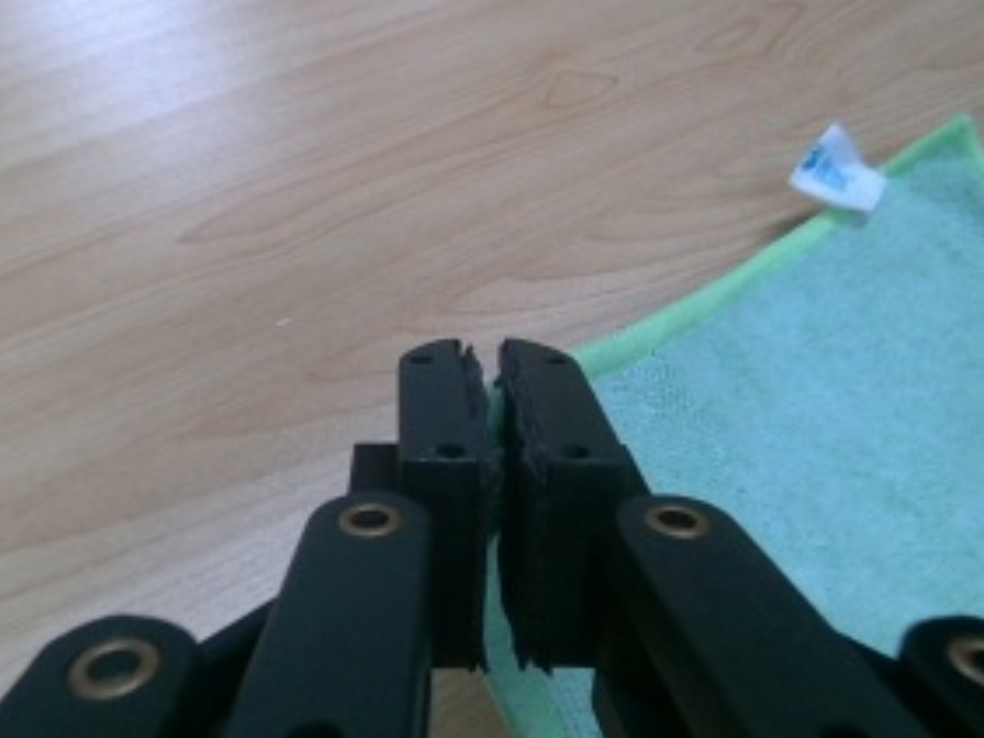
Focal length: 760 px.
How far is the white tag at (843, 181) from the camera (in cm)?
24.1
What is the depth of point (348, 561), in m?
0.073
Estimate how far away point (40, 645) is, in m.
0.151
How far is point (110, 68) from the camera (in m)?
0.231
